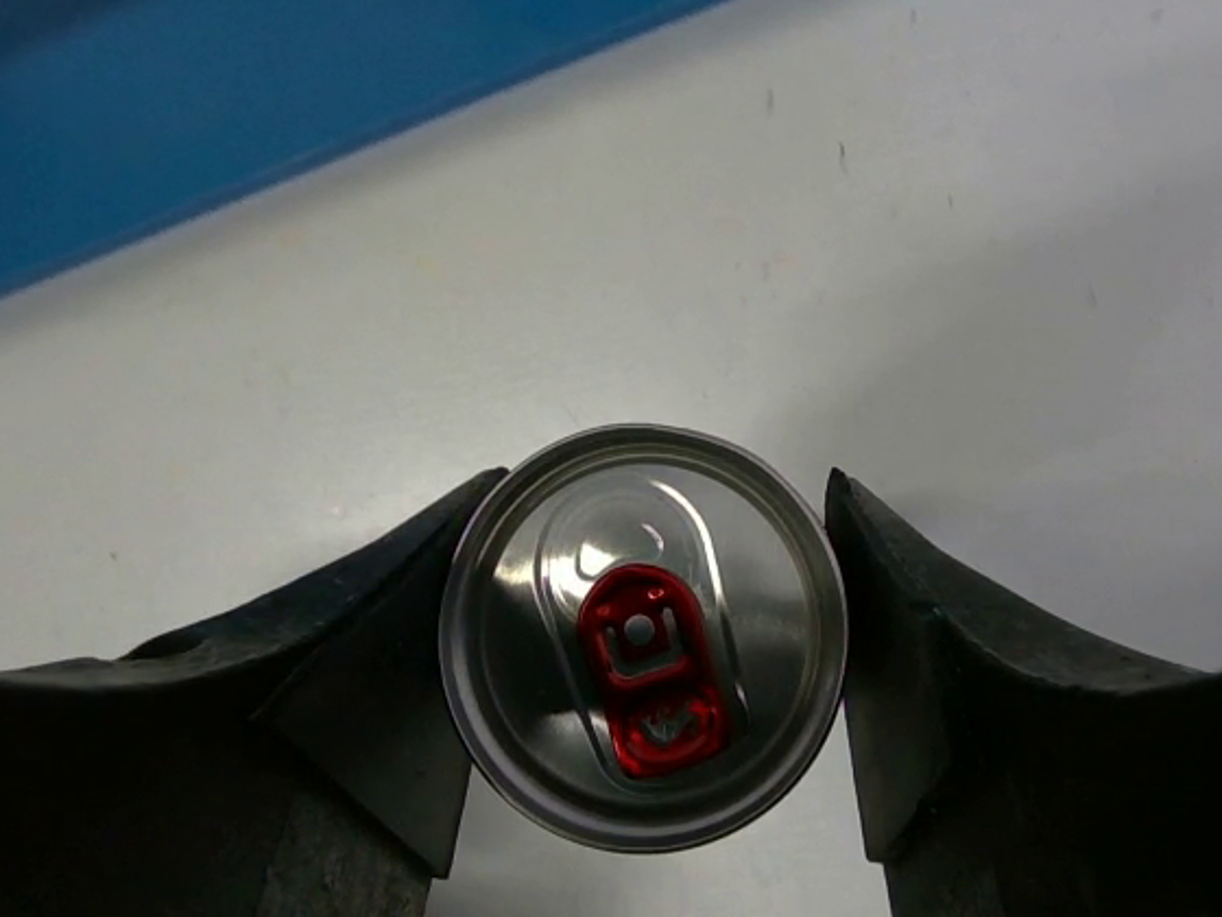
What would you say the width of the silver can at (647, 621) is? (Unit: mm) Approx. 51 mm.
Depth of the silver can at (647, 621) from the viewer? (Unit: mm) Approx. 106 mm.
